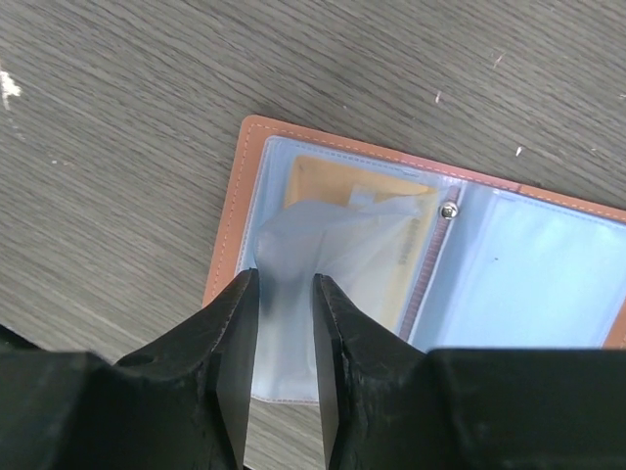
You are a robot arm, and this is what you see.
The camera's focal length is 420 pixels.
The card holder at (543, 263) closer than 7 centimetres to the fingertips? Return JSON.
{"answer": false}
